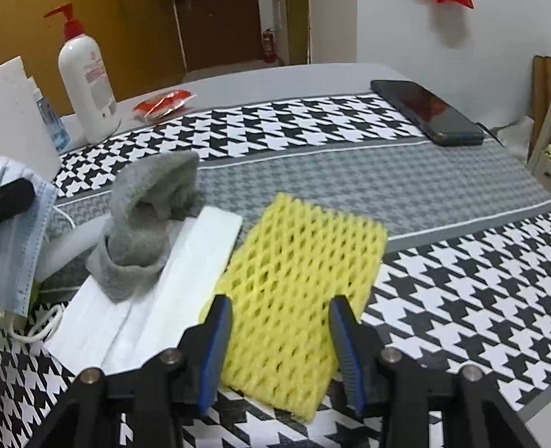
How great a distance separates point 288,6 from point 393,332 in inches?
110.54

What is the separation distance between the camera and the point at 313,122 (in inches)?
10.88

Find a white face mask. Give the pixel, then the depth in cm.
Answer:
[150,298], 14.1 cm

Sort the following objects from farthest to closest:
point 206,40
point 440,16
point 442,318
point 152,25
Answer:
1. point 206,40
2. point 152,25
3. point 440,16
4. point 442,318

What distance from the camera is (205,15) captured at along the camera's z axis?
9.140 feet

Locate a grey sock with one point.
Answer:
(145,215)

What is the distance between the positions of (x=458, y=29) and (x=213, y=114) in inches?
57.51

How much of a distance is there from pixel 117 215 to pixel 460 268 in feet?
0.636

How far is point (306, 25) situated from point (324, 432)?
283.0 centimetres

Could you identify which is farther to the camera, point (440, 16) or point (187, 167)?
point (440, 16)

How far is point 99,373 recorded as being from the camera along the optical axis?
6.4cm

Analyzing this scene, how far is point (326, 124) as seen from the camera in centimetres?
27.1

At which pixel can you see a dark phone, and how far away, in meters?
[426, 109], 0.268 meters

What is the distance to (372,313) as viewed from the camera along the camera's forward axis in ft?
0.430

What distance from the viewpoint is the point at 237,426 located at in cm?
9.8

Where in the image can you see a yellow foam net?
(302, 280)

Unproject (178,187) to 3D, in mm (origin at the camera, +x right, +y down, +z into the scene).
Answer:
(-62, -23, 171)

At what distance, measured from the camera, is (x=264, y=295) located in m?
0.135

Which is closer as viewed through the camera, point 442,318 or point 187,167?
point 442,318

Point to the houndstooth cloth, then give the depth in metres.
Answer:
[486,284], 0.131 metres

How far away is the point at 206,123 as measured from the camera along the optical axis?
0.972ft

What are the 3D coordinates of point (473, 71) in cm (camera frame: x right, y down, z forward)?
(109.7, -85.9, 111.3)
